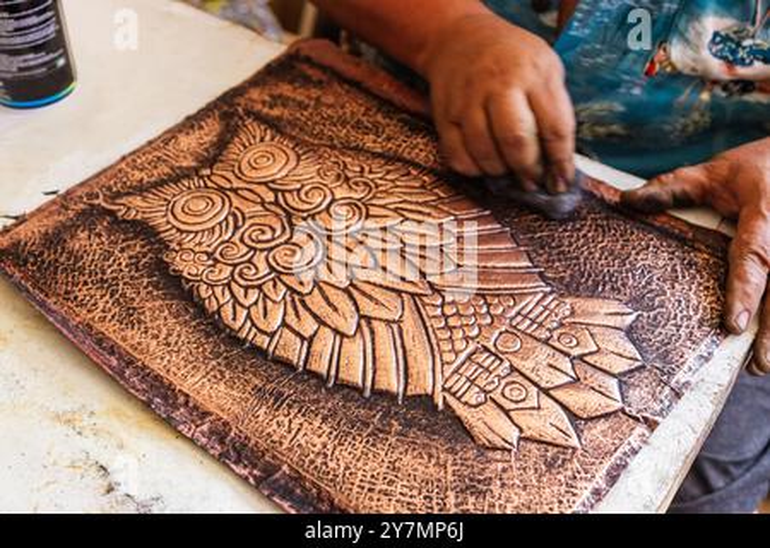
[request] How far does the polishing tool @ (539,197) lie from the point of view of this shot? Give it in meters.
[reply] 0.870m.
